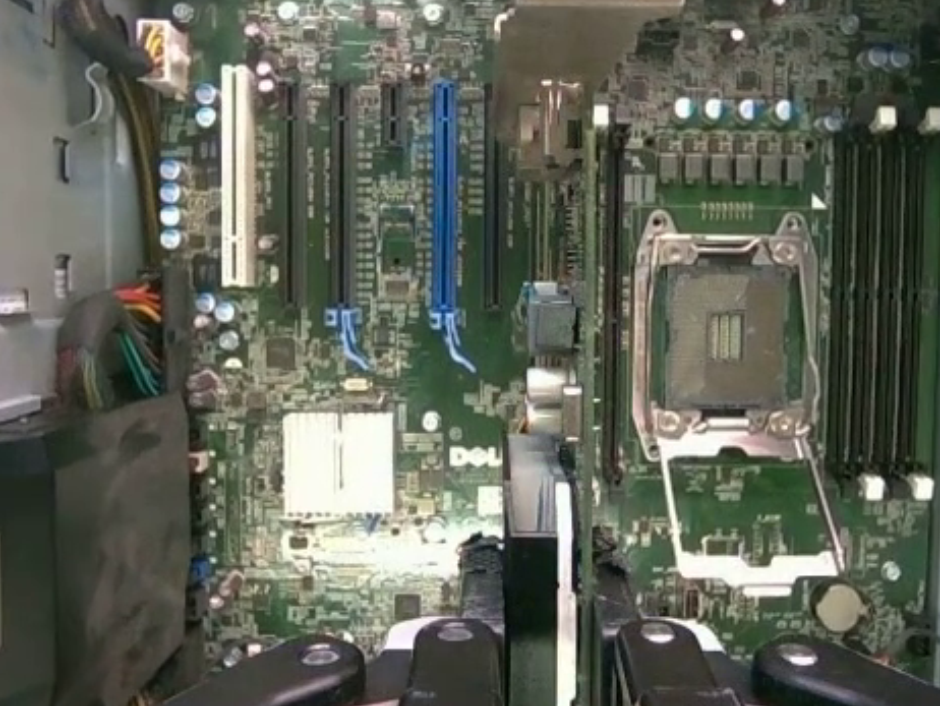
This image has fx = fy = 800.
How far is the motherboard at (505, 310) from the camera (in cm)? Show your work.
True size: about 30.2 cm
Opposite edges: (195, 319), (934, 298)
Size in the image = sqrt((934 - 195)^2 + (319 - 298)^2) = 739 px
Depth = focal length * true size / size in the image = 800 * 30.2 / 739 = 32.7 cm
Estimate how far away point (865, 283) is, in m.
0.329
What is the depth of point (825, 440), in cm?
33.3
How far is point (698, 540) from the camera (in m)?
0.335
